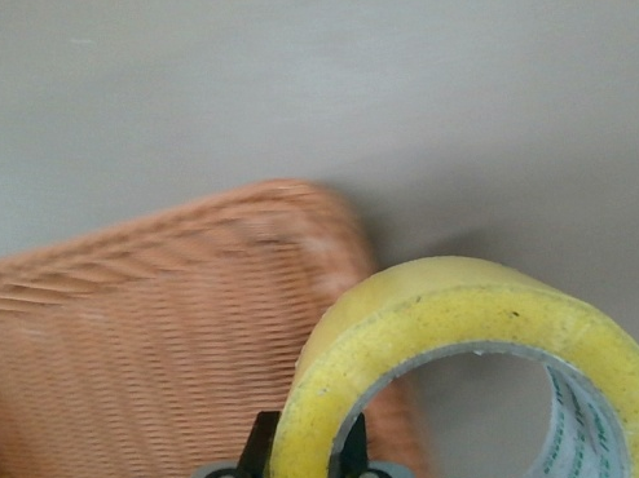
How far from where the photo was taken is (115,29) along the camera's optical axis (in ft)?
0.983

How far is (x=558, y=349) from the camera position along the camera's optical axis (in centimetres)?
12.2

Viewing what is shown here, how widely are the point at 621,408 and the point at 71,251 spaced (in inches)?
10.00

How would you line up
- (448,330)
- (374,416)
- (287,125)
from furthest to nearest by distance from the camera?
1. (287,125)
2. (374,416)
3. (448,330)

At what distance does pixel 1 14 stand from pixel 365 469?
33.2cm

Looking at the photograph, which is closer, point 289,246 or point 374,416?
point 374,416

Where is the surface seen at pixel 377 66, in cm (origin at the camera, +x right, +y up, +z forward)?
(3.3, 9.7, 28.4)

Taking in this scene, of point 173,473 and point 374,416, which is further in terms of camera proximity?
point 173,473

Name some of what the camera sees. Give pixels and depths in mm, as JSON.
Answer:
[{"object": "tape", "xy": [466, 311], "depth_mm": 122}, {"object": "brown basket", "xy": [117, 363], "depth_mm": 340}]

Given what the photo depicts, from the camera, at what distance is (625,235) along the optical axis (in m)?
0.285

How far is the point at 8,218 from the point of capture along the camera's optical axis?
1.096 ft

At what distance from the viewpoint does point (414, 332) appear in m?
0.124

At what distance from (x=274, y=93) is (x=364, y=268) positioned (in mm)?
120

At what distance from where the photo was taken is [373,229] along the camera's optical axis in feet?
0.994

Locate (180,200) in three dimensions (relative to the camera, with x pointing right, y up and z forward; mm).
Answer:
(-86, 24, 317)

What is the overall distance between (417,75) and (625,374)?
20.6cm

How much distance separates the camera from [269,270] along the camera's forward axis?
12.34 inches

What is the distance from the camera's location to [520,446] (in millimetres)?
318
